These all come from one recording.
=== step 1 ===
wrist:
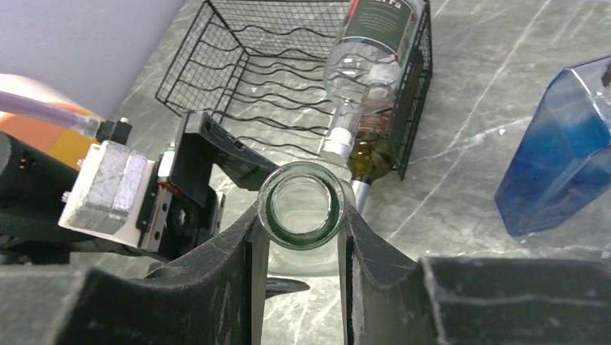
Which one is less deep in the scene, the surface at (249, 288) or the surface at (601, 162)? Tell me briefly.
Should be the surface at (249, 288).

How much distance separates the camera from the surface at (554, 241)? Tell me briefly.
About 0.413 m from the camera.

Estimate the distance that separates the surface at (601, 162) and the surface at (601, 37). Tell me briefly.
I'd say 0.407 m.

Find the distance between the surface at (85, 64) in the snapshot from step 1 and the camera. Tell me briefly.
The camera is 0.734 m from the surface at (85, 64) in the snapshot from step 1.

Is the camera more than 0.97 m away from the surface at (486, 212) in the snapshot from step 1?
no

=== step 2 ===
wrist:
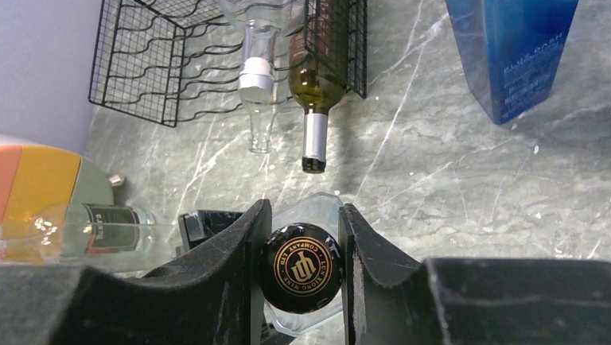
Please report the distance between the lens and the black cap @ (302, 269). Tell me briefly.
0.108 m, roughly.

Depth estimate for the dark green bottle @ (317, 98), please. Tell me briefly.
I'd say 0.411 m.

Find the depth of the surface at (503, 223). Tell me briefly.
Approximately 0.345 m.

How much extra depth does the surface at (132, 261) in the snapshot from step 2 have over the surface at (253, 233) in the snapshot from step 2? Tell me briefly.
It's 0.476 m deeper.

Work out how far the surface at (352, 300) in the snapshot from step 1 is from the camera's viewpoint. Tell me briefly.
Roughly 0.097 m from the viewpoint.

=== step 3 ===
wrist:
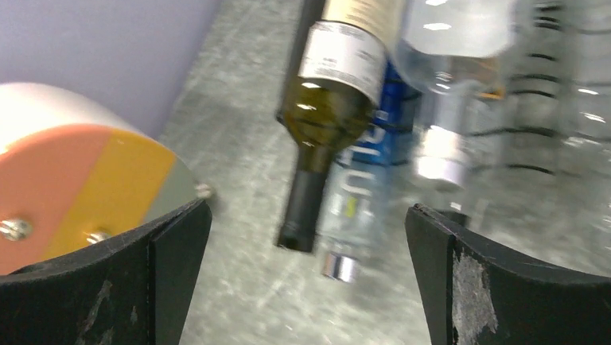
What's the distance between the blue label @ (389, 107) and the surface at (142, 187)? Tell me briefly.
My estimate is 0.281 m.

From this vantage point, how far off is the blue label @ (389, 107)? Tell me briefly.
0.326 m, roughly.

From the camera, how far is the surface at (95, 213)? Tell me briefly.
Maybe 0.363 m.

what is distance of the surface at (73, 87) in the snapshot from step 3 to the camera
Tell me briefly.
Its depth is about 0.498 m.

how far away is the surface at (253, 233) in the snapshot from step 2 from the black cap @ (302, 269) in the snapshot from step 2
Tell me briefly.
0.020 m or so.

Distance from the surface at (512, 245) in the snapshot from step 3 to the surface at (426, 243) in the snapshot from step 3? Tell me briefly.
They're about 0.243 m apart.

